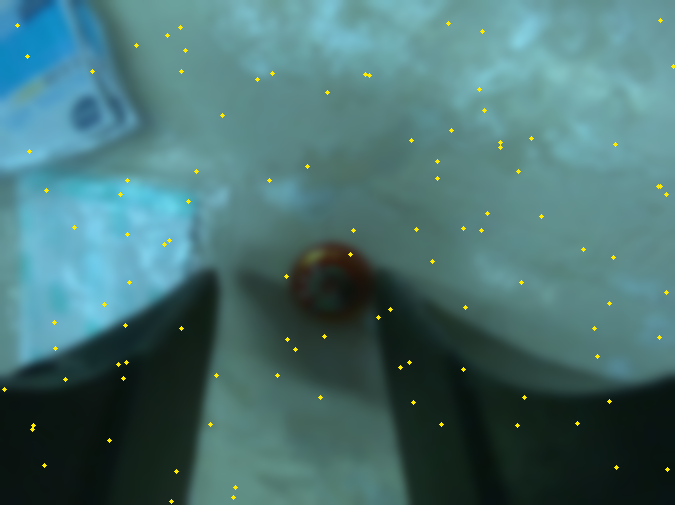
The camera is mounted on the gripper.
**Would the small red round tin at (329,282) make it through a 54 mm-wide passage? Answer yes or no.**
Yes

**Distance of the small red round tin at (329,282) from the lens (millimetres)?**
Approx. 148 mm

